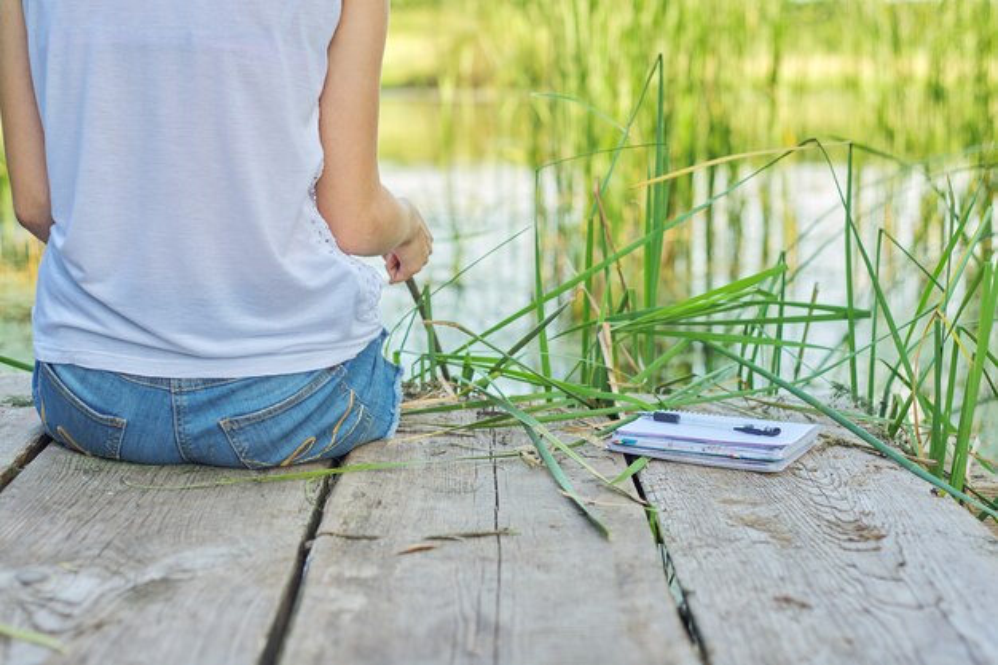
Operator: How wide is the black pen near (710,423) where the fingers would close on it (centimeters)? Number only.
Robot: 1.0
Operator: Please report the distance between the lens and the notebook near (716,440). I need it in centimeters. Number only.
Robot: 229.9
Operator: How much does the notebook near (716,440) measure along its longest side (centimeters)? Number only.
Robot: 20.2
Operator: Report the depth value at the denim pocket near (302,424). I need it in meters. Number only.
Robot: 2.269
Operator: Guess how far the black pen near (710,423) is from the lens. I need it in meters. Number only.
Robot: 2.392
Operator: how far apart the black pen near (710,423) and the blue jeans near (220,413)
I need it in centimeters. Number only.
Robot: 51.3
